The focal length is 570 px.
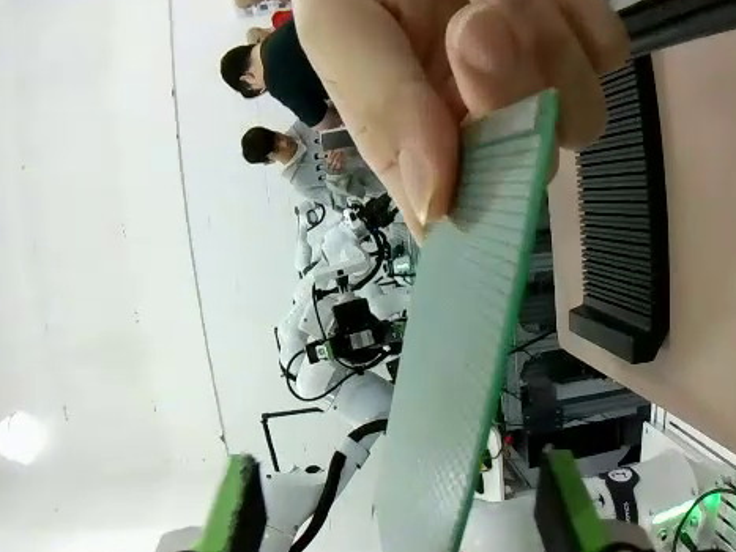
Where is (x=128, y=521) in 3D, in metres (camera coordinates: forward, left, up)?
(4.340, 2.108, -2.106)

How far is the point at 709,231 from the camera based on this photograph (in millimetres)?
479

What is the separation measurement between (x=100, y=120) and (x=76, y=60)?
651mm

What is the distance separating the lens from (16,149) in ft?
14.977

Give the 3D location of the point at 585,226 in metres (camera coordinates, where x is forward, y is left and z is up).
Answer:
(0.716, -0.288, 0.068)

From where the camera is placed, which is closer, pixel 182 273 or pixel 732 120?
pixel 732 120

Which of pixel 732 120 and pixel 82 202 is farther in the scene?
pixel 82 202

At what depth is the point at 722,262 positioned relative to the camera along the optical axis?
46.6 centimetres

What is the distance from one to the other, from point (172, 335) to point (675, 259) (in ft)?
16.462

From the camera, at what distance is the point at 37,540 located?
3979 millimetres

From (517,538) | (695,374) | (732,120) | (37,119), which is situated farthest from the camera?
(37,119)

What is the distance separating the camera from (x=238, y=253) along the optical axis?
16.544 ft

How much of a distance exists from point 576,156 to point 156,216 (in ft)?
15.417

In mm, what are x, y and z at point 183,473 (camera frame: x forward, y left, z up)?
(5165, 1826, -1924)

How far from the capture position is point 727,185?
1.458 feet

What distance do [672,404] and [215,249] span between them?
4.772 metres

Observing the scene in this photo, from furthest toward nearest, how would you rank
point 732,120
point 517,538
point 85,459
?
point 85,459 → point 517,538 → point 732,120

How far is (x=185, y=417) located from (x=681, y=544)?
16.712ft

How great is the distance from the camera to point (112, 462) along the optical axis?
509.8 centimetres

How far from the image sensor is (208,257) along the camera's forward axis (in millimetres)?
5002

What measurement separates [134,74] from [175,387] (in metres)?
2.924

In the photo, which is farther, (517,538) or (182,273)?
(182,273)

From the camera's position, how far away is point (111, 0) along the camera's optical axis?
14.753 ft
